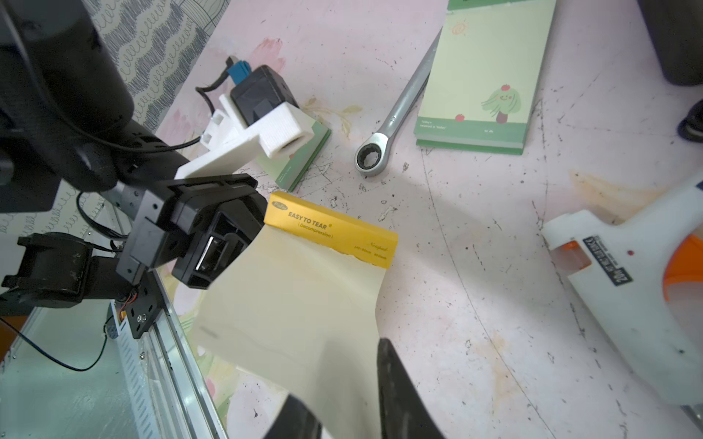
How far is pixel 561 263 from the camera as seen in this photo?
0.583 feet

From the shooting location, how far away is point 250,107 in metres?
0.155

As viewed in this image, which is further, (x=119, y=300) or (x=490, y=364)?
(x=119, y=300)

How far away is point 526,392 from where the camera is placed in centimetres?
16.9

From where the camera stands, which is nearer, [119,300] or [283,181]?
[283,181]

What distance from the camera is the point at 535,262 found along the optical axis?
0.185 m

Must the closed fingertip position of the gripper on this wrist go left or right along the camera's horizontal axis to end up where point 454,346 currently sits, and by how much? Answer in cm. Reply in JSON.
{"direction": "right", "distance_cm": 8.4}

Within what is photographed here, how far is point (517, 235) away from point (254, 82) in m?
0.217

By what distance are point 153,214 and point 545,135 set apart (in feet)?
0.938

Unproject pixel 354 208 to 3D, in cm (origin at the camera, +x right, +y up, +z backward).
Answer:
(0.7, 0.7, -27.1)

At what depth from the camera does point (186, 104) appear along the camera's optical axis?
53.1 cm

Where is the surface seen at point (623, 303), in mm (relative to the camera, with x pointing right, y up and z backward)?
(160, -48, -143)

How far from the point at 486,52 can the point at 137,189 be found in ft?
0.992

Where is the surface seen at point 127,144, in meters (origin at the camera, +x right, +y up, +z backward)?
(-0.153, 0.045, -0.170)

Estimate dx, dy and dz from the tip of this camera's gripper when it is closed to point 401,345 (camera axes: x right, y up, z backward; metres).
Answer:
(0.046, -0.055, -0.118)

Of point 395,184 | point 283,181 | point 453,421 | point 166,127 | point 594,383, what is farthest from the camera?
point 166,127

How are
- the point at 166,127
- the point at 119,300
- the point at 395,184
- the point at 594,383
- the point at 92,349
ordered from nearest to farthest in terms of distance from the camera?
the point at 594,383 < the point at 395,184 < the point at 119,300 < the point at 92,349 < the point at 166,127

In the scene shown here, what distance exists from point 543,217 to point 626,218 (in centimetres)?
4.5

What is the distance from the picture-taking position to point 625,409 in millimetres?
148

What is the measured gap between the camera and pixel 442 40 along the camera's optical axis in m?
0.247

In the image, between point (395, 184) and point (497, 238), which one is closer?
point (497, 238)

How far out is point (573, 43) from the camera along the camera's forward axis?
21.0 cm

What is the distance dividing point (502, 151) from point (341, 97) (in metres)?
0.201

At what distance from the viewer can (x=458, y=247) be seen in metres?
0.212

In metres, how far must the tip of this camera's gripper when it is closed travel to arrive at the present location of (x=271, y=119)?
0.130

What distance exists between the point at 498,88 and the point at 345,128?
0.162m

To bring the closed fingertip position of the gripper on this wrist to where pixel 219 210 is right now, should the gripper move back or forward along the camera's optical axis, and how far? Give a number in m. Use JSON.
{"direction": "forward", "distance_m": 0.064}
